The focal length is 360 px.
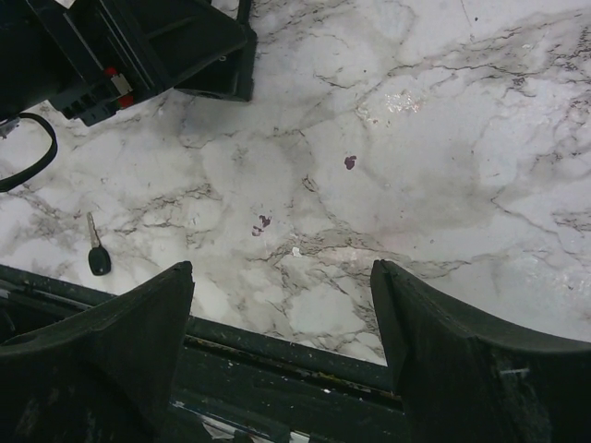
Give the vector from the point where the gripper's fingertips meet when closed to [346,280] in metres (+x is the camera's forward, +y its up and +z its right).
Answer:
(0.107, -0.020, 0.040)

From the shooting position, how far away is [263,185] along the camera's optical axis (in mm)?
273

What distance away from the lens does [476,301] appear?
22.2cm

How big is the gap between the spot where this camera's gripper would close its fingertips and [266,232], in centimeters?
13.0

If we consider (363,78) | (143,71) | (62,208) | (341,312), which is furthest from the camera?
(62,208)

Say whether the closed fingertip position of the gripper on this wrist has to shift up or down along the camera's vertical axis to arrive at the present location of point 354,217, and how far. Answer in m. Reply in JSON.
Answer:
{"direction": "up", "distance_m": 0.024}

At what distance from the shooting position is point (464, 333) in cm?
7.5

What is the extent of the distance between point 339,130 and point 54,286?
0.37 m

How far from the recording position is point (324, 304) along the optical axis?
265 millimetres

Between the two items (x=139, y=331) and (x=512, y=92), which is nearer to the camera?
(x=139, y=331)

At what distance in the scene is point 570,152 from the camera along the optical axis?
192 mm

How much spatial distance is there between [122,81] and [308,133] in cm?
12.1

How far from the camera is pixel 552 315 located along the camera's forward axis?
0.675ft

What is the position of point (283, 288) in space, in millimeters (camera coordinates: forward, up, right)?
(278, -49, -12)

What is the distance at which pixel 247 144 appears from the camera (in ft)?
0.90

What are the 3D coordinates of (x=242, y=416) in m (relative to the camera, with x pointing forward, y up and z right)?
(0.314, -0.168, -0.049)

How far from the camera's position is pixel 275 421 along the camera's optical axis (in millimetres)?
300

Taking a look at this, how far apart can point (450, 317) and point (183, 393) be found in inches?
12.76

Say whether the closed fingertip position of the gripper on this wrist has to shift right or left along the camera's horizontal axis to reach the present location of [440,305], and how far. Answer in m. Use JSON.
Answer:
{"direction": "right", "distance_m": 0.043}

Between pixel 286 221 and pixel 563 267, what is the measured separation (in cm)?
17.4

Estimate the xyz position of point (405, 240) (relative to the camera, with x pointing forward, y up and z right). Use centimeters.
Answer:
(23.5, -1.1, 7.0)

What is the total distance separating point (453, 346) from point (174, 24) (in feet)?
0.66

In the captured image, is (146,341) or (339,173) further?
(339,173)

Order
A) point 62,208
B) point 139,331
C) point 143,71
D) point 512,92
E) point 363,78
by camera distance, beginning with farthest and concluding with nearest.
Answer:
point 62,208, point 363,78, point 512,92, point 143,71, point 139,331

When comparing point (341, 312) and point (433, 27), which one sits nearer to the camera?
point (433, 27)

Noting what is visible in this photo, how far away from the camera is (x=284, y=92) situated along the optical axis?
255 mm
